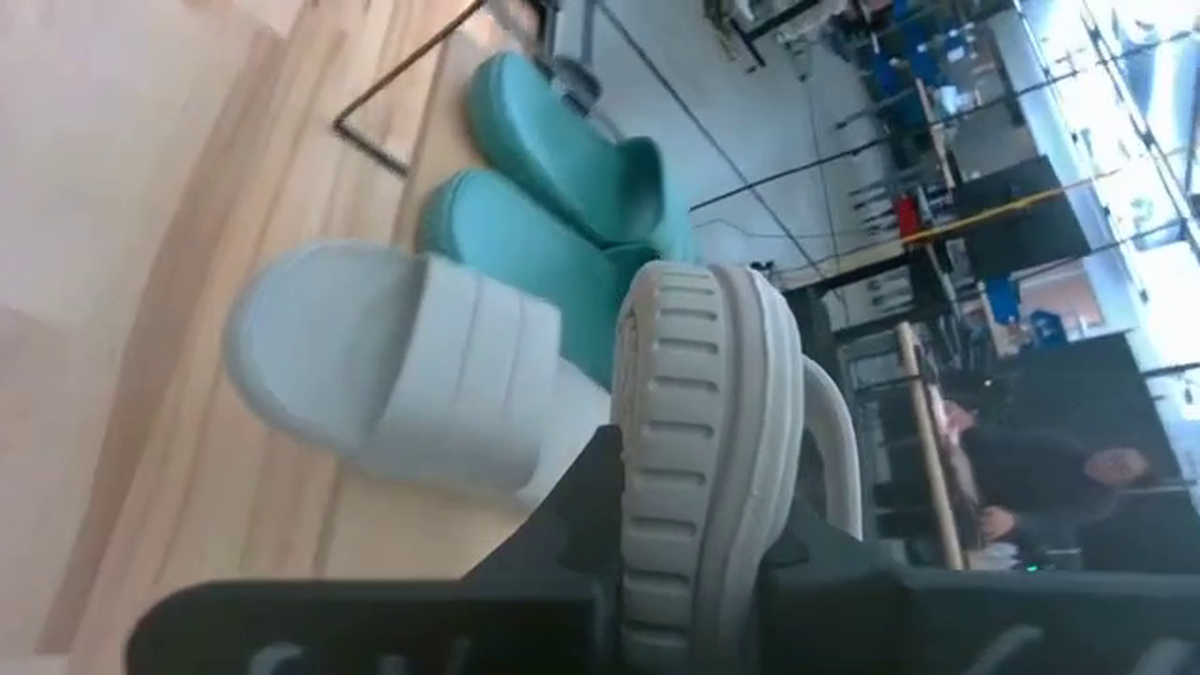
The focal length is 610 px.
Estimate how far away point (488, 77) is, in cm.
36.1
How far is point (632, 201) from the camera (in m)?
0.452
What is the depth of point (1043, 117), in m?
4.291
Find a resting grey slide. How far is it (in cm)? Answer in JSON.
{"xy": [404, 366], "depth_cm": 24.3}
